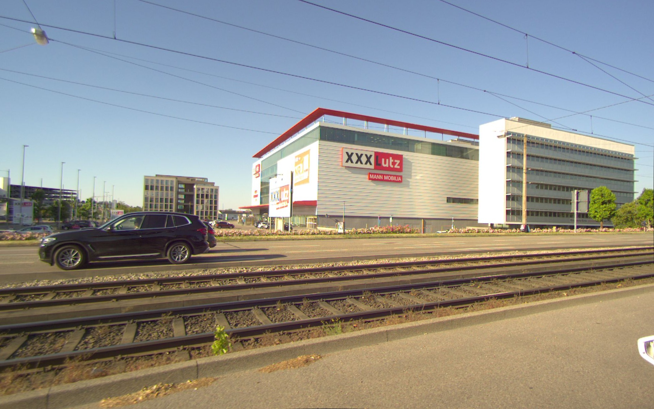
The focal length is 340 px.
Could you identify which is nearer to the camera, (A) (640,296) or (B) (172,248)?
(A) (640,296)

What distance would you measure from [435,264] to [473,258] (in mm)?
3490

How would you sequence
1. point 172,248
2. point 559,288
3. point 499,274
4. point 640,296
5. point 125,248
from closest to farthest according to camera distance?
point 640,296
point 559,288
point 499,274
point 125,248
point 172,248

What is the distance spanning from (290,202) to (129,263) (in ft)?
76.2

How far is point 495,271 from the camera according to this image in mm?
9270

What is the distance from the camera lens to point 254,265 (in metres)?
10.3

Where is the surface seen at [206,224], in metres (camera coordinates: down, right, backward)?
(0.57, -4.17, -11.38)

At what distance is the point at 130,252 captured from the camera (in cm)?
1029

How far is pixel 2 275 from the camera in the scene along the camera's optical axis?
804 centimetres

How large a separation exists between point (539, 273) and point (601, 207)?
187 feet

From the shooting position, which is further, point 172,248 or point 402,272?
point 172,248

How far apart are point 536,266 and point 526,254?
4139 mm

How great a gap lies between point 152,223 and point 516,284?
427 inches

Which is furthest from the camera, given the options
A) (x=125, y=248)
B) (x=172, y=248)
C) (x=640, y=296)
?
(x=172, y=248)

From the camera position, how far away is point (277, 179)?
1411 inches

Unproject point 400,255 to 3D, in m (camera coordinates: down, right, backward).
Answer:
(1.80, 2.77, -13.07)

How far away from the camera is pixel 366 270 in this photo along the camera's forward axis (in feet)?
30.4

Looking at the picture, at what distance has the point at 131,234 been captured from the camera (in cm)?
1020

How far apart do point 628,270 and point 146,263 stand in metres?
15.0

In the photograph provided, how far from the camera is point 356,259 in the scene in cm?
1203

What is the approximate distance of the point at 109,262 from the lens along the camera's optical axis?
8975 millimetres

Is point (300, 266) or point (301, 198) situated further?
point (301, 198)

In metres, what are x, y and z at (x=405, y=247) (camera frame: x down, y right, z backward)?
(1.87, 3.63, -16.09)
